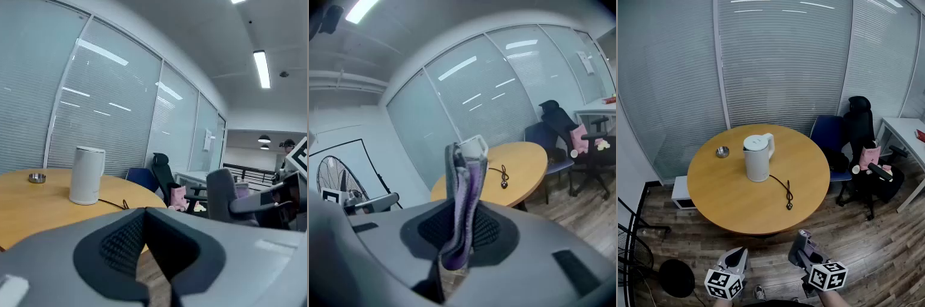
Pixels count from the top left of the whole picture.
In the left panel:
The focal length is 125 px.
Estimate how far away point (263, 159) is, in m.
4.16
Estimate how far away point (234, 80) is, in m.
3.03
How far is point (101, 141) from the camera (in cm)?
119.9
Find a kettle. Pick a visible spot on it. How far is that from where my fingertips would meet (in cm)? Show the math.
Where the fingertips would meet: pixel (155, 205), depth ≈ 11.0 cm
Kettle: pixel (86, 175), depth ≈ 50.8 cm
Forward = object depth - fingertip depth = 50.8 - 11.0 = 39.8 cm
Right of the fingertips ≈ -27.1 cm
Down from the fingertips ≈ 6.4 cm
Distance = √(forward² + right² + down²) = √(39.8² + (-27.1)² + 6.4²) = 48.6 cm
